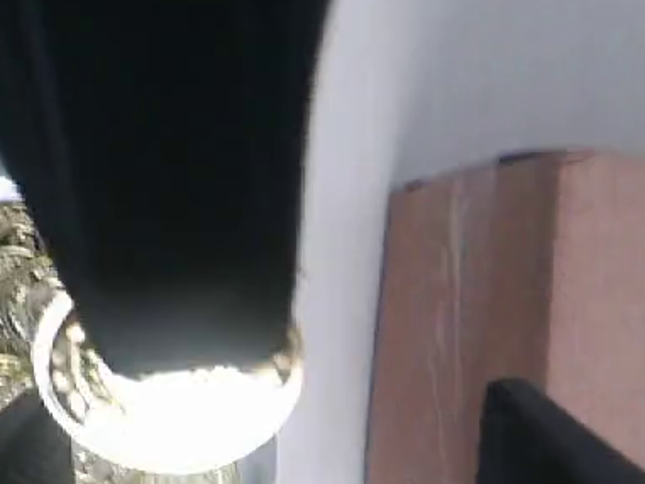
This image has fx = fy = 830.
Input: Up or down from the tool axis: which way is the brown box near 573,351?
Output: down
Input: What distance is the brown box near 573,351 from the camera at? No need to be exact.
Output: 24cm
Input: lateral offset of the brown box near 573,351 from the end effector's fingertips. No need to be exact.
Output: 9cm to the right
